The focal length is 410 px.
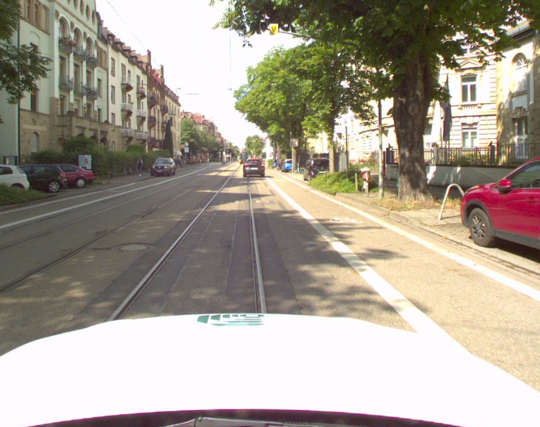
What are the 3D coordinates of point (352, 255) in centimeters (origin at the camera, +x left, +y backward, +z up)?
(-128, -700, -64)

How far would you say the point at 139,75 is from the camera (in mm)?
60983

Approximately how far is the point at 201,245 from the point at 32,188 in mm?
12509

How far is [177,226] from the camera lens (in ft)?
31.1

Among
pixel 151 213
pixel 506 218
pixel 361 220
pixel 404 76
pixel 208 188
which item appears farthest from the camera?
pixel 208 188

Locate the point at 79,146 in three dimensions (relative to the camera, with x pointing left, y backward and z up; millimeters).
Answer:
(14717, -30003, 4987)

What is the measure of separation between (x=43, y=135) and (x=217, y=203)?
83.7ft

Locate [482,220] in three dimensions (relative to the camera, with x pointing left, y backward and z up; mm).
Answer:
(-3709, -7899, -82)

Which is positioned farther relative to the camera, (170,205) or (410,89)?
(170,205)

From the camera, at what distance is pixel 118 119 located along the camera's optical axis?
51.8m

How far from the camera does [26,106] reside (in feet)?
96.5

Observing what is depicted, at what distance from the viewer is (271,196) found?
57.4 feet

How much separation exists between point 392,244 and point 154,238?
14.7 feet

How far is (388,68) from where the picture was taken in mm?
12190

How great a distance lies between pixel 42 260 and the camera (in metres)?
6.20

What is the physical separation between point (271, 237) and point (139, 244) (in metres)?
2.55

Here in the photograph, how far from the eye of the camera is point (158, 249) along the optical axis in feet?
23.5

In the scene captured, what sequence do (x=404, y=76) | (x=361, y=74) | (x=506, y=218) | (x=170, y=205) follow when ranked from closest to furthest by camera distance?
(x=506, y=218), (x=404, y=76), (x=170, y=205), (x=361, y=74)

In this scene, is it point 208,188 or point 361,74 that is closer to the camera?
point 208,188

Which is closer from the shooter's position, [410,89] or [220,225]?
[220,225]

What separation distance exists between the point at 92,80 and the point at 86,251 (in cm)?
4099

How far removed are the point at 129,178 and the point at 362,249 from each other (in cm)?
2758

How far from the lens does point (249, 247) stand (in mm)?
7443
